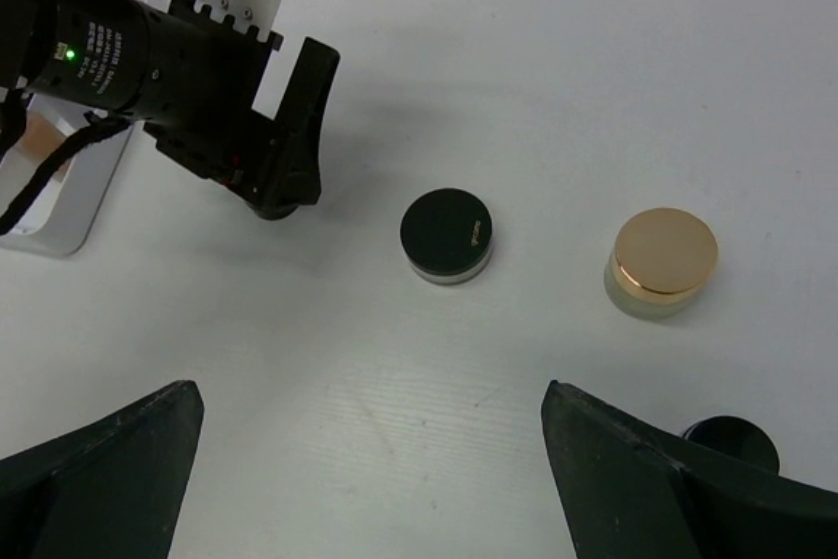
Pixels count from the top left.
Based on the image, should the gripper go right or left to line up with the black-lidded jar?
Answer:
Right
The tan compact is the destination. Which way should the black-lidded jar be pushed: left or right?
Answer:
Right
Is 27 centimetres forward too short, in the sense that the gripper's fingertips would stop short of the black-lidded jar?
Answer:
Nope
